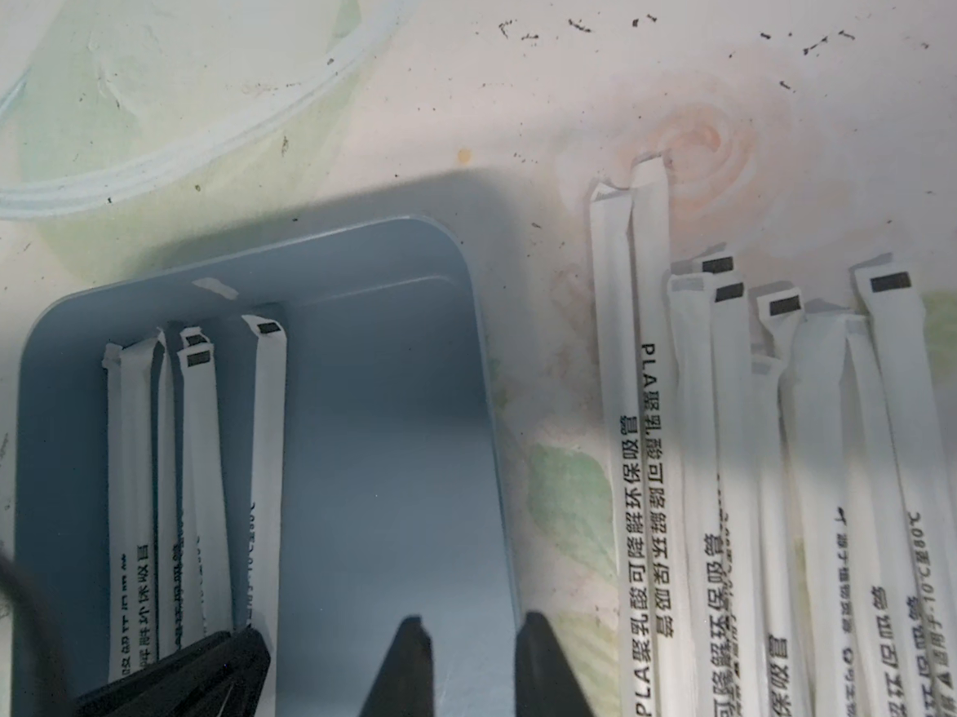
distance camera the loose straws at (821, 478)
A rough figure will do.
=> about 17 centimeters
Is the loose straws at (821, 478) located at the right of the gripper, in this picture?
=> yes
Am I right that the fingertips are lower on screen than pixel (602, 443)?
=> yes
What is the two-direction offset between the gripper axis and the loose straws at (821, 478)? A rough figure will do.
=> right 12 centimeters; down 3 centimeters
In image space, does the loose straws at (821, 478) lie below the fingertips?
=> no
